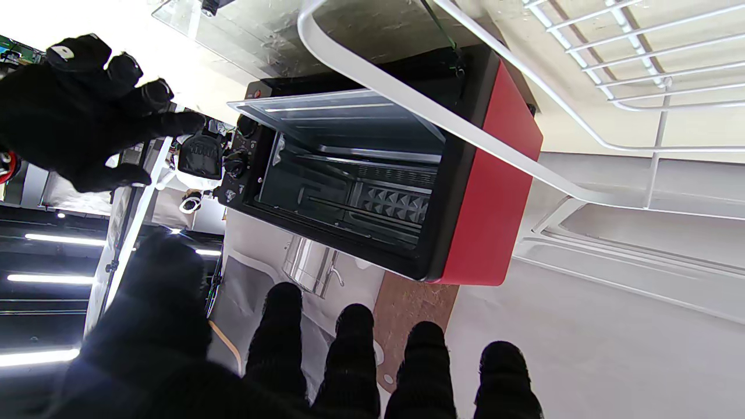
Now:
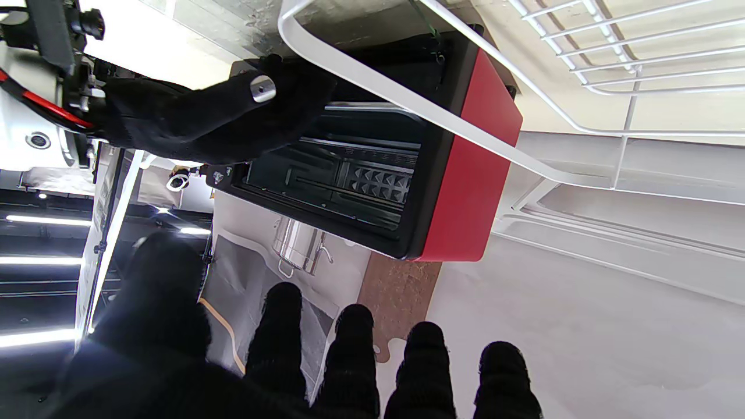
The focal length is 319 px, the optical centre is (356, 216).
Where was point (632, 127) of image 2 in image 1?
[664, 144]
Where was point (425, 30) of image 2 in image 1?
[444, 44]
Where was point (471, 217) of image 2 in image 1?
[492, 238]
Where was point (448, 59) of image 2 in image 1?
[468, 73]
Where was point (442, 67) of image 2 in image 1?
[461, 82]
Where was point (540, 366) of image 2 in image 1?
[567, 403]
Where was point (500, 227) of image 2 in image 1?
[520, 250]
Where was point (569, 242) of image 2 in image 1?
[594, 267]
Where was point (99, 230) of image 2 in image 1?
[112, 249]
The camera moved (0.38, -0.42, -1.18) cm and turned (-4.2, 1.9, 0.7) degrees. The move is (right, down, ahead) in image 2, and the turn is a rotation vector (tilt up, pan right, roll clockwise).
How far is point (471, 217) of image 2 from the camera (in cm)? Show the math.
Match in image 1: (492, 238)
Lens distortion: small
Without the rotation = (492, 238) rotated by (4.2, -1.9, -0.7) degrees = (480, 213)
Disparity in x = 480 - 471 = 9 px, too small to triangulate
Depth by eye ≈ 29.9 cm
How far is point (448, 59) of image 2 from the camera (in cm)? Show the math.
Match in image 1: (468, 73)
Lens distortion: small
Without the rotation = (468, 73) rotated by (4.2, -1.9, -0.7) degrees = (458, 44)
Disparity in y = 44 - 59 = -15 px
Pixels from centre = 44 - 216 = -172 px
Depth = (focal length * move down - pixels from centre * move ahead) / disparity = (319 * (-0.42) - (-172) * (-1.18)) / (-15) = (-133.98 - 202.96) / (-15) = -336.94 / (-15) = 22.5 cm
